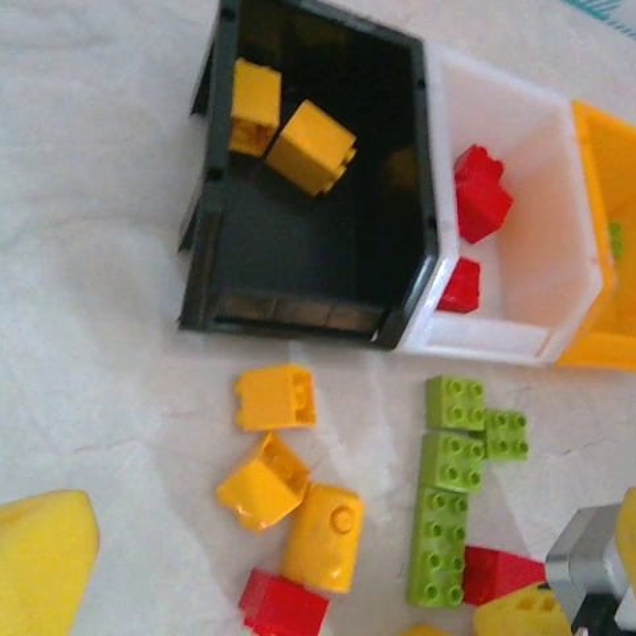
Q: With the gripper fixed, is moving the white bin at <539, 277> to the right what it would take to align them? Write 1 for yes and 0 for no.
A: 0
Q: which way sideways does the green lego at <436, 559> need to go in the picture to line up with the gripper?
A: left
Q: is the yellow brick at <266, 486> farther than 7.5 cm from the gripper fingertips, measured straight-line? Write 1 for yes and 0 for no.
A: 1
Q: Ignoring horizontal offset, is the white bin at <539, 277> down or up from the green lego at <436, 559> in the frame?
A: up
